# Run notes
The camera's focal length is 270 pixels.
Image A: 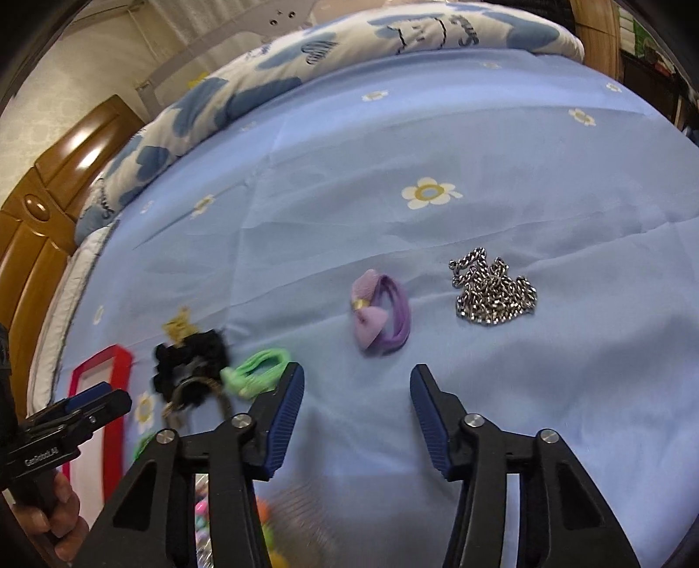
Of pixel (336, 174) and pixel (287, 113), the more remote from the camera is pixel (287, 113).
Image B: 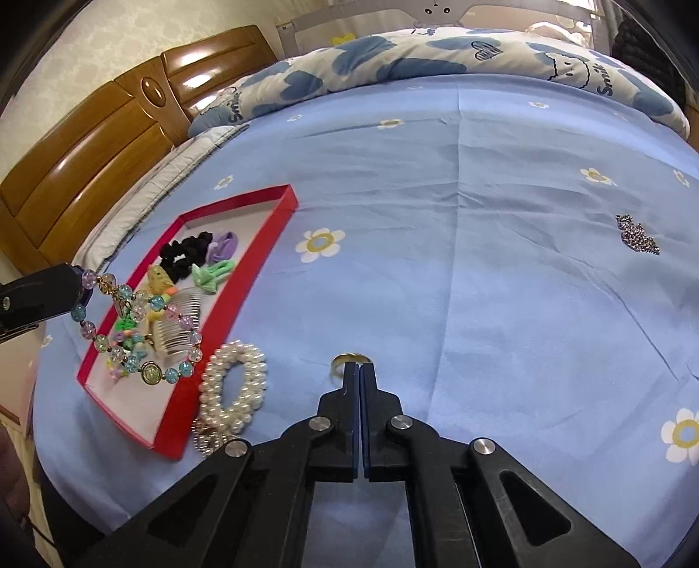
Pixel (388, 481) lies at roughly 7 centimeters from the camera.
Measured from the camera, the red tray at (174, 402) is 13 centimeters away.
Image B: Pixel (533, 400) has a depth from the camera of 11 centimeters.
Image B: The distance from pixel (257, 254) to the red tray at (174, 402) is 14 centimeters.
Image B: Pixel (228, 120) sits 74 centimeters from the camera.
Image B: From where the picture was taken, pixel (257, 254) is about 22 centimeters away.
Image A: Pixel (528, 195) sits 17 centimeters from the camera.
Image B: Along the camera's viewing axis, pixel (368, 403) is 9 centimeters out.
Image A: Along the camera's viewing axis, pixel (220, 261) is 25 centimeters out.
